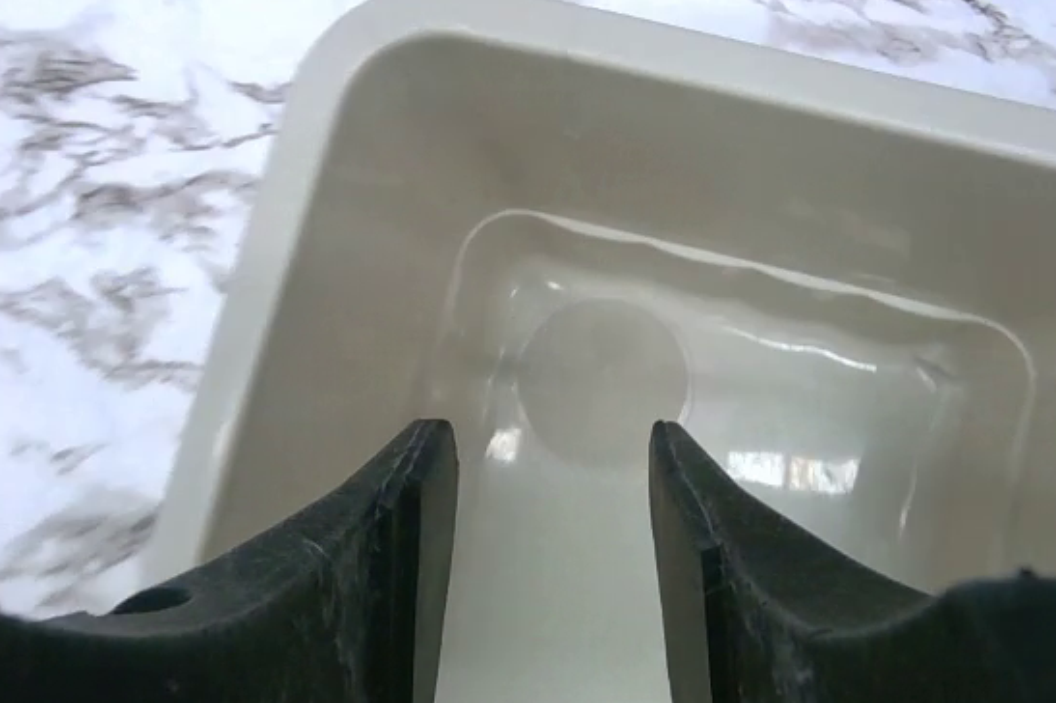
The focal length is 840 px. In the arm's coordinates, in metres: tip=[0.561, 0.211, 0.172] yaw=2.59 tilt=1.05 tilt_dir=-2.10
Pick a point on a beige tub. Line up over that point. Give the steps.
Beige tub: at (1004, 323)
Spot straight below the gripper: (587, 463)
Gap right in the picture: about 0.127 m
Gap up in the picture: about 0.038 m
Picture right, in the arm's axes = (cos(yaw), sin(yaw)) = (cos(2.59), sin(2.59)) = (-0.852, 0.524)
Picture up, in the arm's axes = (-sin(yaw), cos(yaw)) = (-0.524, -0.852)
Move = gap right * picture right + gap up * picture up = 0.127 * (-0.852, 0.524) + 0.038 * (-0.524, -0.852) = (-0.128, 0.034) m
Target = tip + move = (0.561, 0.211) + (-0.128, 0.034) = (0.433, 0.245) m
Distance to move = sqrt((-0.128)^2 + 0.034^2) = 0.132 m
Already lined up (within 0.02 m)? 0.132 >= 0.02, so no
